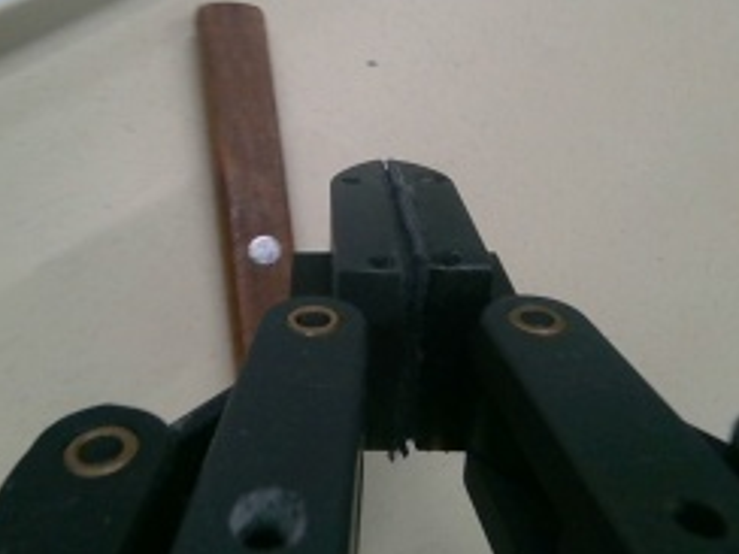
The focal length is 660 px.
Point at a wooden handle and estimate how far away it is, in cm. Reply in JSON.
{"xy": [234, 68], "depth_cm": 14.8}
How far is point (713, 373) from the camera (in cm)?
15.6
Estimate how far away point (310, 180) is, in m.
0.149
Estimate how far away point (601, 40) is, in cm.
19.0
